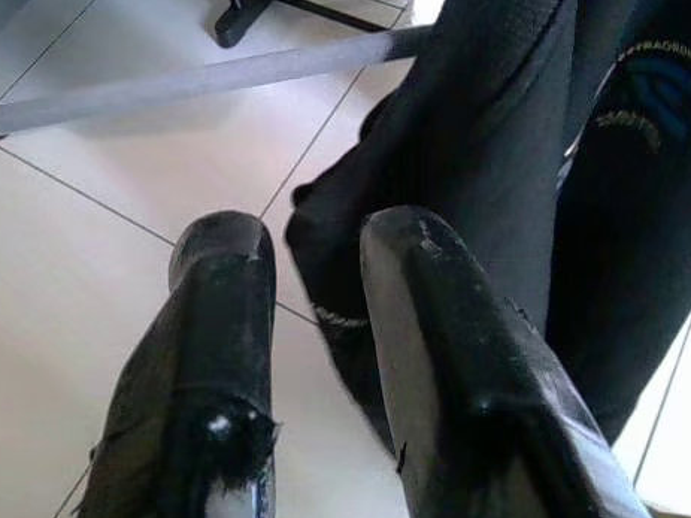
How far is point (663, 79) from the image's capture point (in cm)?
17.7

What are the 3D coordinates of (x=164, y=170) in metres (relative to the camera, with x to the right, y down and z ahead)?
(-0.261, -0.126, 0.843)

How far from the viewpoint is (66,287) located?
0.807 metres

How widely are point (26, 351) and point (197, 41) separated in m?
0.531

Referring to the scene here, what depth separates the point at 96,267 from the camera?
0.813 metres

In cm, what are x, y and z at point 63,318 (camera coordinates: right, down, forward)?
(-38.1, 8.1, 78.8)

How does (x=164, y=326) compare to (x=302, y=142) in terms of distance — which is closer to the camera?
(x=164, y=326)

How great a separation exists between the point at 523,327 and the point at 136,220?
822mm

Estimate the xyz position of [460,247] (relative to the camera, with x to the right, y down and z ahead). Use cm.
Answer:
(1.6, -0.2, 8.4)

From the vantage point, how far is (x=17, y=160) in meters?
0.904

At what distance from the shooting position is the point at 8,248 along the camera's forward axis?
0.844m

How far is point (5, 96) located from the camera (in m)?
0.928

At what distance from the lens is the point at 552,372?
0.228 feet

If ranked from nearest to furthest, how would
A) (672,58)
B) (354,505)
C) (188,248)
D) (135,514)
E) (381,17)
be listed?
(135,514) → (188,248) → (672,58) → (354,505) → (381,17)

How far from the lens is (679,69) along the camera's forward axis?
0.172 meters

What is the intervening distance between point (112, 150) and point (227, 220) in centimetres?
86.2

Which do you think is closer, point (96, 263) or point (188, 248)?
point (188, 248)

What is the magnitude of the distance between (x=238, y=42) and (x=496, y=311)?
3.047 feet

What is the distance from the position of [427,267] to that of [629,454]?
26.17 inches

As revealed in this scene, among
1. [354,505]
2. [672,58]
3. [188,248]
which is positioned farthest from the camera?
[354,505]

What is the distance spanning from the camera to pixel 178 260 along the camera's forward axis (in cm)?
8.8

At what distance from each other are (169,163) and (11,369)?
34.9cm
